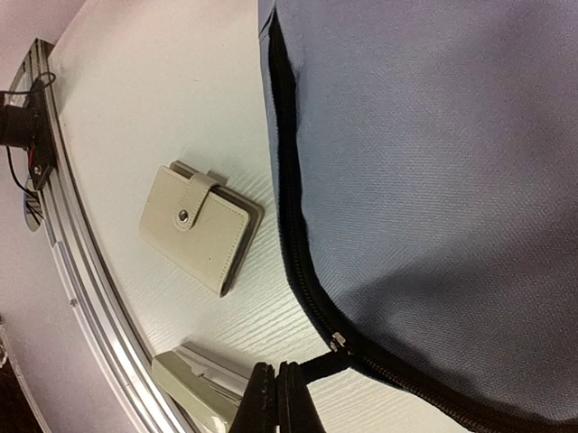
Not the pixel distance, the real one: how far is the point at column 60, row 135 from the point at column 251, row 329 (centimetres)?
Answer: roughly 38.0 cm
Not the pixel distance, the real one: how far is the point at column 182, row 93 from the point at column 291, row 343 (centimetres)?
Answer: roughly 24.0 cm
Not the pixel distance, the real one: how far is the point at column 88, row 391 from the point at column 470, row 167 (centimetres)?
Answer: roughly 49.9 cm
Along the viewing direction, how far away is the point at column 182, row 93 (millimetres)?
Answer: The camera is 267 mm from the point at column 182, row 93.
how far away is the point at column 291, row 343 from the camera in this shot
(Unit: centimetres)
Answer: The camera is 22.8 cm from the point at column 291, row 343.
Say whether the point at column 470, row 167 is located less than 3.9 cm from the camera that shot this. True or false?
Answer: false
